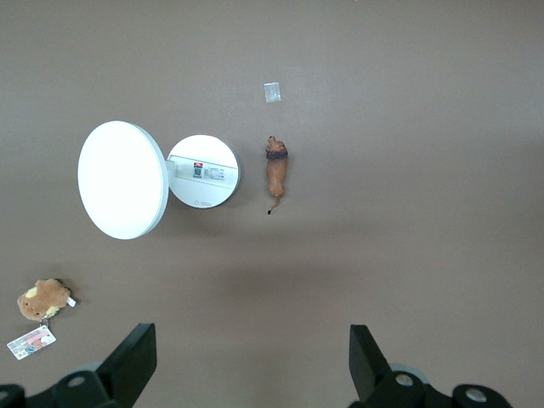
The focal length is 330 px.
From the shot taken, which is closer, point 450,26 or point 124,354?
point 124,354

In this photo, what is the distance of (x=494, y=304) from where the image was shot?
595mm

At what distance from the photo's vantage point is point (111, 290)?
59.7 cm

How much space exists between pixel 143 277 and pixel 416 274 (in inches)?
19.37

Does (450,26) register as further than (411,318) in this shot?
No

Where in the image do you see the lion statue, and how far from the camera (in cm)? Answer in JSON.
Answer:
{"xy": [275, 173], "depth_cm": 50.9}

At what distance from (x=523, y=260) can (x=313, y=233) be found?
14.91 inches

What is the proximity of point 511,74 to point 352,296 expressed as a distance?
45.5cm

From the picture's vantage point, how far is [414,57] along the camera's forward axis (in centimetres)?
53.0

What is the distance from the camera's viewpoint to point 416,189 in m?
0.564

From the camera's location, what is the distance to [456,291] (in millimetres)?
591

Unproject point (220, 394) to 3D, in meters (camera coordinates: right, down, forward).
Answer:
(-0.104, 0.360, 0.629)

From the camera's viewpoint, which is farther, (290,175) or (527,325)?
(527,325)

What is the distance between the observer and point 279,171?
50.9cm

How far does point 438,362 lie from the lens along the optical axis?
0.613m

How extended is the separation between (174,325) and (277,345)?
0.194 m

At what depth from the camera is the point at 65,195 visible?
0.571 m

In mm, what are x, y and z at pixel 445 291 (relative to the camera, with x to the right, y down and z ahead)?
(309, 151, 591)
